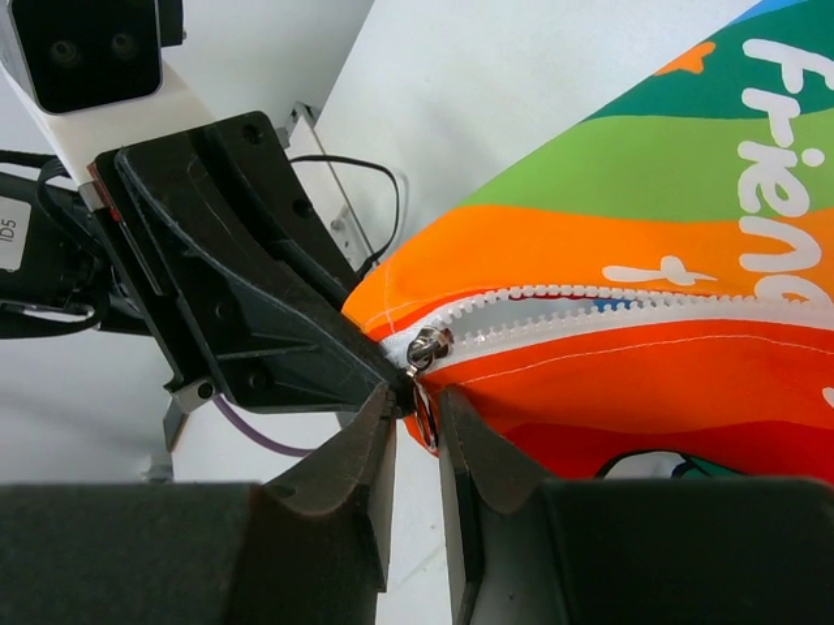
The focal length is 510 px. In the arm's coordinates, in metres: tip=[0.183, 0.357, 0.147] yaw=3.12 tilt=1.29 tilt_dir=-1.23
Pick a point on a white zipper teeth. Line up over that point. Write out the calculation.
White zipper teeth: at (620, 314)
Where the gripper would land: (670, 417)
Offset right in the image ≈ 0.050 m (measured parallel to the ground, though from here the point appears left of the landing spot)
Offset up in the image ≈ 0.019 m
Image right, in the arm's axes = (cos(yaw), sin(yaw)) = (cos(3.12), sin(3.12)) = (-1.000, 0.022)
Image up, in the arm's axes = (-sin(yaw), cos(yaw)) = (-0.022, -1.000)
Move = offset right * image right + offset up * image up = 0.050 * (-1.000, 0.022) + 0.019 * (-0.022, -1.000) = (-0.050, -0.018) m
Goal = tip + move = (0.183, 0.357) + (-0.050, -0.018) = (0.133, 0.339) m
Distance to move = sqrt((-0.050)^2 + (-0.018)^2) = 0.053 m
Lined up before the move (within 0.02 m)? 0.053 >= 0.02, so no
